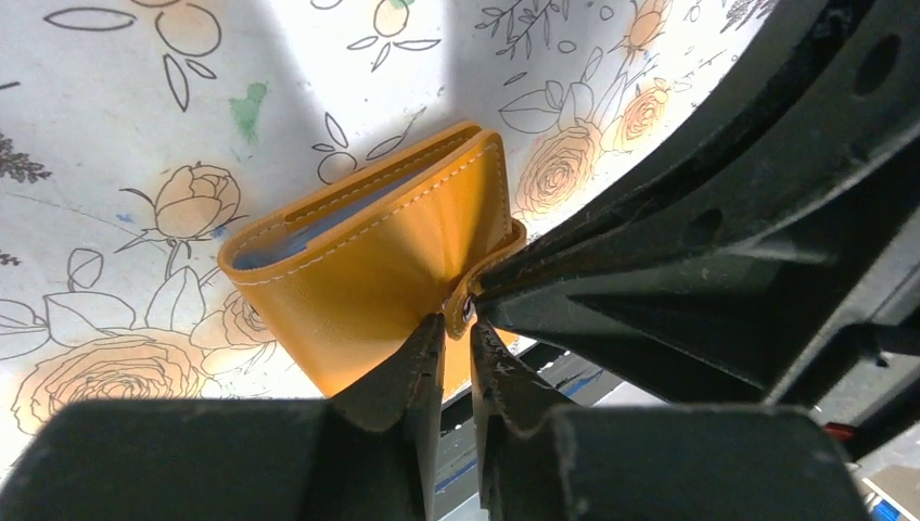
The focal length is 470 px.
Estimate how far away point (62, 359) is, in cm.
10.4
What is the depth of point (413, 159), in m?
0.122
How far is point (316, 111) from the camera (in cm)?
10.2
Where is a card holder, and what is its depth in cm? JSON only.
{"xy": [372, 254], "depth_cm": 11.4}
